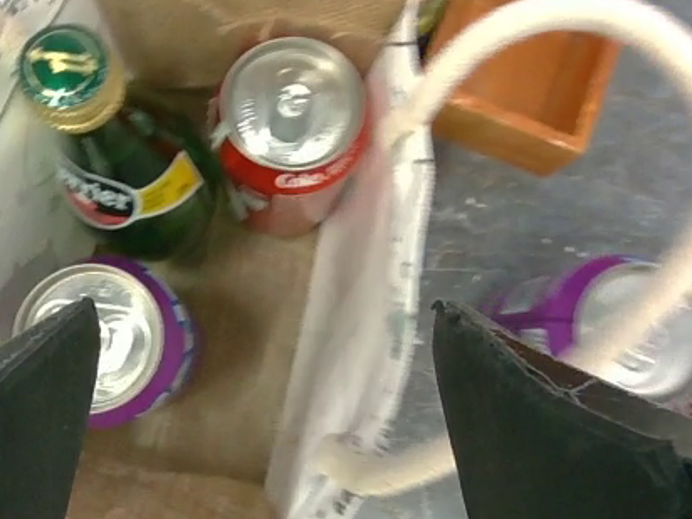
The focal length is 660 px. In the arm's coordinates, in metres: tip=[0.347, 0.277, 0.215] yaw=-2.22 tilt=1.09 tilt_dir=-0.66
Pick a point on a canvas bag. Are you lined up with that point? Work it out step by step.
Canvas bag: at (222, 489)
Going straight down, the gripper lands at: (261, 358)
Offset right in the picture ~ -0.017 m
Offset up in the picture ~ -0.060 m
Picture right, in the arm's axes = (cos(yaw), sin(yaw)) = (cos(-2.22), sin(-2.22)) = (-0.605, -0.797)
Picture up, in the arm's axes = (-sin(yaw), cos(yaw)) = (0.797, -0.605)
Move = offset right * picture right + offset up * picture up = -0.017 * (-0.605, -0.797) + (-0.060) * (0.797, -0.605) = (-0.038, 0.050) m
Goal = tip + move = (0.347, 0.277) + (-0.038, 0.050) = (0.309, 0.327) m
Length of the move = sqrt((-0.038)**2 + 0.050**2) = 0.063 m
Lined up (within 0.02 m)? 0.063 >= 0.02, so no
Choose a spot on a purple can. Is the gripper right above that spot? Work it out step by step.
Purple can: at (146, 326)
Going straight down, the gripper lands at: (261, 358)
Offset right in the picture ~ -0.041 m
Offset up in the picture ~ 0.006 m
Picture right, in the arm's axes = (cos(yaw), sin(yaw)) = (cos(-2.22), sin(-2.22)) = (-0.605, -0.797)
Picture up, in the arm's axes = (-sin(yaw), cos(yaw)) = (0.797, -0.605)
Move = offset right * picture right + offset up * picture up = -0.041 * (-0.605, -0.797) + 0.006 * (0.797, -0.605) = (0.030, 0.029) m
Goal = tip + move = (0.347, 0.277) + (0.030, 0.029) = (0.377, 0.306) m
Length of the move = sqrt(0.030**2 + 0.029**2) = 0.042 m
Lined up (within 0.02 m)? 0.042 >= 0.02, so no
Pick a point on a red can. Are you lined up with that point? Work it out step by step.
Red can: at (293, 121)
Going straight down, the gripper lands at: (261, 358)
Offset right in the picture ~ 0.011 m
Offset up in the picture ~ 0.083 m
Picture right, in the arm's axes = (cos(yaw), sin(yaw)) = (cos(-2.22), sin(-2.22)) = (-0.605, -0.797)
Picture up, in the arm's axes = (-sin(yaw), cos(yaw)) = (0.797, -0.605)
Move = offset right * picture right + offset up * picture up = 0.011 * (-0.605, -0.797) + 0.083 * (0.797, -0.605) = (0.059, -0.059) m
Goal = tip + move = (0.347, 0.277) + (0.059, -0.059) = (0.406, 0.218) m
Length of the move = sqrt(0.059**2 + (-0.059)**2) = 0.083 m
Lined up (within 0.02 m)? 0.083 >= 0.02, so no
